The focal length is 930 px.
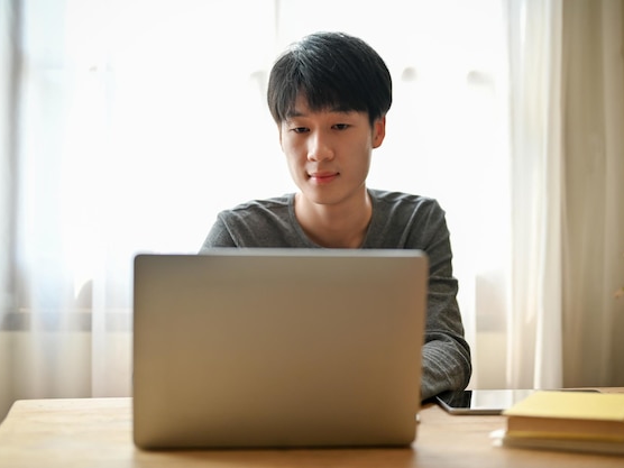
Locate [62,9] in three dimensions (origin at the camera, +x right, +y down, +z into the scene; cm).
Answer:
(-71, -64, 266)

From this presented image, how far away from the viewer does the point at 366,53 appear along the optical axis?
5.60ft

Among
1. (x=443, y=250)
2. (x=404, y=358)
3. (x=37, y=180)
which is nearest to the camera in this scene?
(x=404, y=358)

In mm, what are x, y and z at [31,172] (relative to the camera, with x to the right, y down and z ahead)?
(-802, -177, 2672)

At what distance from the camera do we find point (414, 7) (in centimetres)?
279

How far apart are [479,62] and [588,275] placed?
0.74m

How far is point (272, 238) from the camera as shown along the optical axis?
73.0 inches

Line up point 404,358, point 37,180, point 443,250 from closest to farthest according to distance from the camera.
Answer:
point 404,358, point 443,250, point 37,180

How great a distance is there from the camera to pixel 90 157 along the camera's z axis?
2.69 metres

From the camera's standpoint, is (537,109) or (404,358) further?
(537,109)

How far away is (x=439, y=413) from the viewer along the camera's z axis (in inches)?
50.3

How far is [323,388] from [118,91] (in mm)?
1877

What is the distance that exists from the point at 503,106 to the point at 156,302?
2051 mm

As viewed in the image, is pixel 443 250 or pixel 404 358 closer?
pixel 404 358

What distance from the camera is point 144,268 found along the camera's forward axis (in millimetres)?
965

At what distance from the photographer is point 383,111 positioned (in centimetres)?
178

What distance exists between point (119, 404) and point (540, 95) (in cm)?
194

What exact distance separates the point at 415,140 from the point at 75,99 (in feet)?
3.29

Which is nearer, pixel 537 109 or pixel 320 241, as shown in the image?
pixel 320 241

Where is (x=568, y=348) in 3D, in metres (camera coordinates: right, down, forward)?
(0.79, 0.35, 2.89)

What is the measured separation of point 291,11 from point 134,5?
0.46 meters

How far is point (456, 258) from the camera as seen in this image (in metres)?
2.82

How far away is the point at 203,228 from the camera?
2.74 m
